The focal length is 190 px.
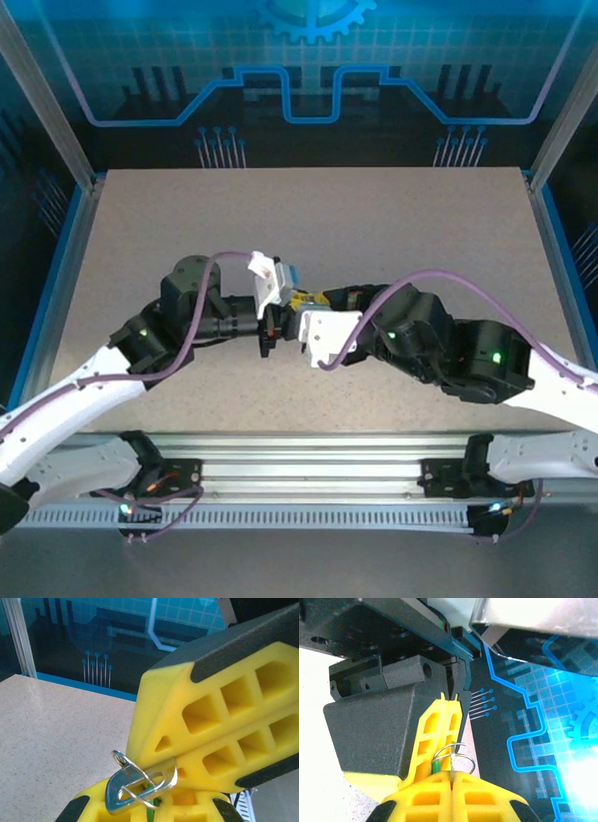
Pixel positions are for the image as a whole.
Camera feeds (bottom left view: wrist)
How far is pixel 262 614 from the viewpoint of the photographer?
0.265ft

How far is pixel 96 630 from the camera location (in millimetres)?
660

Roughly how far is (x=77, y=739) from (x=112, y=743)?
0.334 ft

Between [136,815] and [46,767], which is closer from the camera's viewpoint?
[136,815]

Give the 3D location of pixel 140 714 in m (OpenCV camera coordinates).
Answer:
(-0.003, 0.002, 0.068)

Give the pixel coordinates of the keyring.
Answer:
[174,777]

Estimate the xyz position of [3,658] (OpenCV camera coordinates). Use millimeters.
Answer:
(-548, -192, 685)

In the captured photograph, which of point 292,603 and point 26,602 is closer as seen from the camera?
point 292,603

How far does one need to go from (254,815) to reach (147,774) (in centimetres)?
48.5

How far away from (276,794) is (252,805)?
3.46 inches

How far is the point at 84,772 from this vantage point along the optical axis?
0.449 meters

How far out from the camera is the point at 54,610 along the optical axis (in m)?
0.648

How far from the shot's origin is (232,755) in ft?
0.204

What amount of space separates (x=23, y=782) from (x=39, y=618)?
1.896 ft

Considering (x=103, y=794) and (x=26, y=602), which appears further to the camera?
(x=26, y=602)

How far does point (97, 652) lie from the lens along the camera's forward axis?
706 millimetres

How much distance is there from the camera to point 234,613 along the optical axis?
0.312 ft

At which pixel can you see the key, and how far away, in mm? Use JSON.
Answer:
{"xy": [120, 792], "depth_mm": 64}

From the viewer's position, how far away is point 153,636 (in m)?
0.634
